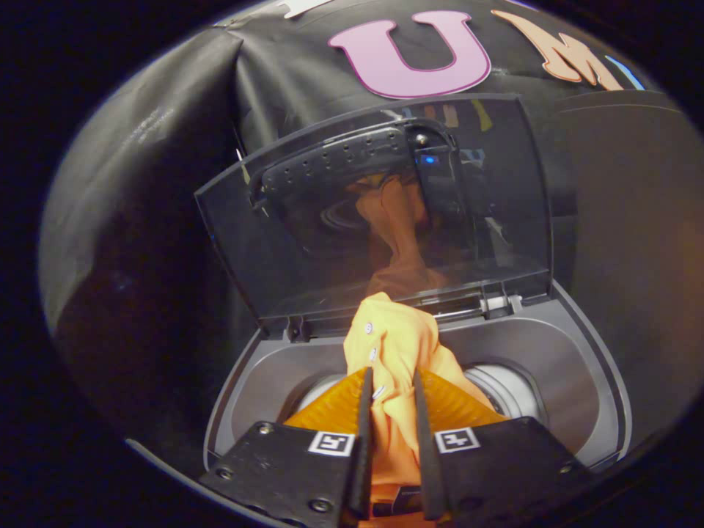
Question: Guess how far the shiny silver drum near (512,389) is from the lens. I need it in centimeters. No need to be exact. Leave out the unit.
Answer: 16

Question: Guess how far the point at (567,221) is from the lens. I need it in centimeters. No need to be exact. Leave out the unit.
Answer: 35

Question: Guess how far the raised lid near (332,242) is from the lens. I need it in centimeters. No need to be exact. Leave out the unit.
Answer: 22

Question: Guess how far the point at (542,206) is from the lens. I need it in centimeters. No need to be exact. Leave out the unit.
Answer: 16

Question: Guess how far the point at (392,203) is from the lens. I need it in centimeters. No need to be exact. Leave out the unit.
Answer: 19

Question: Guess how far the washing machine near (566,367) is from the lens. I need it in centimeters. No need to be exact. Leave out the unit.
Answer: 12

